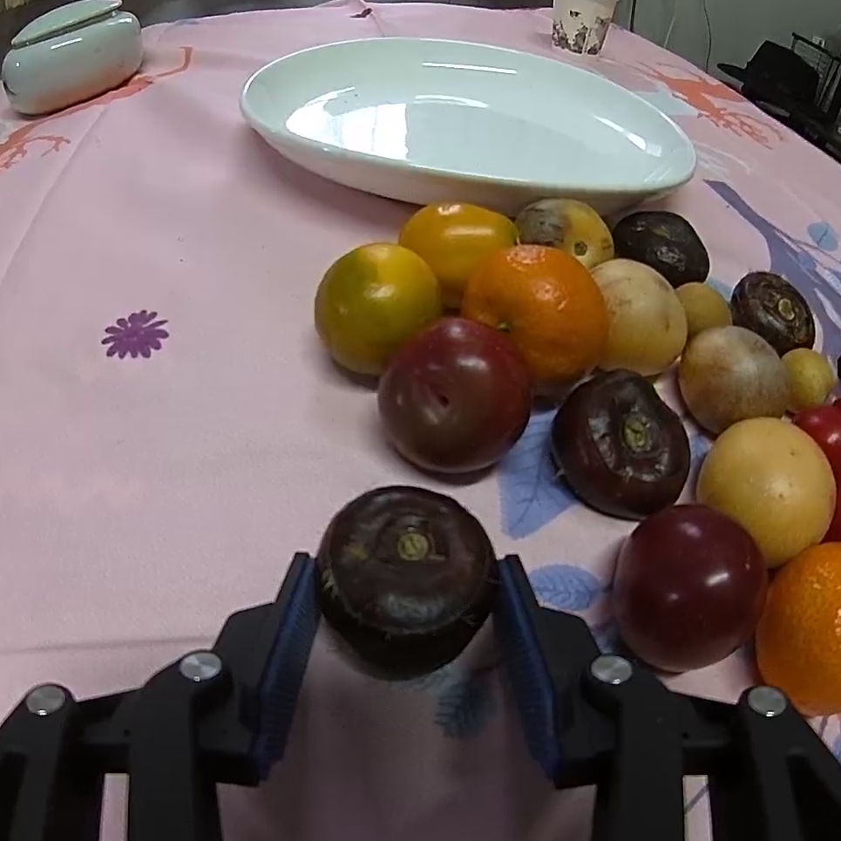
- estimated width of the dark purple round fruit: 4 centimeters
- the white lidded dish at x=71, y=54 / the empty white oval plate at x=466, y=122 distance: 34 centimeters
